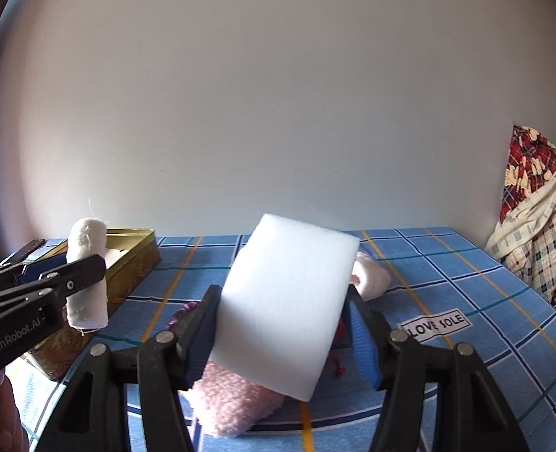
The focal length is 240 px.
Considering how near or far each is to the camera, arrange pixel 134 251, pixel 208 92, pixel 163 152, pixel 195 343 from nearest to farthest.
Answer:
1. pixel 195 343
2. pixel 134 251
3. pixel 208 92
4. pixel 163 152

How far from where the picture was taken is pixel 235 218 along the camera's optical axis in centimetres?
45.0

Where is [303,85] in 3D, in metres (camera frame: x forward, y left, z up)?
(0.369, -0.043, 0.246)

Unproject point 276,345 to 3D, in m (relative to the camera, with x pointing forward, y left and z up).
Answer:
(0.090, 0.001, -0.049)

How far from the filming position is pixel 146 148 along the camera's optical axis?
1.295 ft

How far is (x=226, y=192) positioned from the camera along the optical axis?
1.418 feet

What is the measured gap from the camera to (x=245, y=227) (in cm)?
45.6

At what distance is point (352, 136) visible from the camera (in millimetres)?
404

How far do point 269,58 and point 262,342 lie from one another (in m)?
0.429

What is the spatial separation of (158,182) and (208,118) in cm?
15.5

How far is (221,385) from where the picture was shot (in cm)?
13.3

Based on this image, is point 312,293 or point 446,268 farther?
point 446,268

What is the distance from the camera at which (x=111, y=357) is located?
0.060m

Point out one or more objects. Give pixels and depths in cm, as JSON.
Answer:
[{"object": "white sponge block", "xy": [283, 301], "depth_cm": 10.1}]

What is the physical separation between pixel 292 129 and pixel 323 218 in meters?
0.176

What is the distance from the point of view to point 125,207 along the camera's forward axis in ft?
1.418

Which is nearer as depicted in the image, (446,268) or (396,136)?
(446,268)

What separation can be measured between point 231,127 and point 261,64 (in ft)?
0.424
